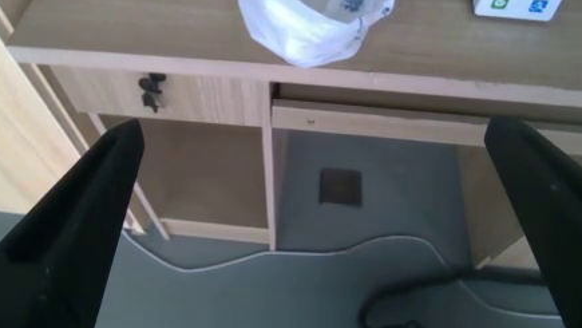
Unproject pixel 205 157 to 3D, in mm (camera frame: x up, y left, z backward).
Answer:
(17, 223, -1147)

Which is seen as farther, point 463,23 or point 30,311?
point 463,23

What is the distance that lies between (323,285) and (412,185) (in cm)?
38.6

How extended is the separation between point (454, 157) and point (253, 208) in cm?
62.6

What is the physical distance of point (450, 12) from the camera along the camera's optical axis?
1.901 ft

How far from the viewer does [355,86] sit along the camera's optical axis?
1.764ft

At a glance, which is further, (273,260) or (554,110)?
(273,260)

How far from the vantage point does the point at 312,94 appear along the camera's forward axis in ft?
2.015

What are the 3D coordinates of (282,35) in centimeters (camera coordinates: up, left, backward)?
(13.5, 0.9, -46.7)

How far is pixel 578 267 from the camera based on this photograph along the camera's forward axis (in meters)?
0.094

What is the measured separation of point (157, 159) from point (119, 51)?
62.6cm

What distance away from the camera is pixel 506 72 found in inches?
20.73

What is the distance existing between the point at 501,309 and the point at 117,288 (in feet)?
3.088

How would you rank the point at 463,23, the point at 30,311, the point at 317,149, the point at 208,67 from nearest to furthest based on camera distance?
the point at 30,311 → the point at 208,67 → the point at 463,23 → the point at 317,149

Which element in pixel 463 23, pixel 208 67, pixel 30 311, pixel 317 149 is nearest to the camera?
pixel 30 311

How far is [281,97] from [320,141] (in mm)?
720

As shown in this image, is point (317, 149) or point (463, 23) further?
point (317, 149)

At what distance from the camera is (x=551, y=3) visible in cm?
55.0

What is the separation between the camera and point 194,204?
109.0 centimetres

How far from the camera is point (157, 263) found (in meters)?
1.135

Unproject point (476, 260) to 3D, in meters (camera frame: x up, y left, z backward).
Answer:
(-0.237, -0.455, -1.125)

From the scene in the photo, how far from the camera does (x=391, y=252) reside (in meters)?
1.171

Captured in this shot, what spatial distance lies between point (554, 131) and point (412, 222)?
2.091 ft
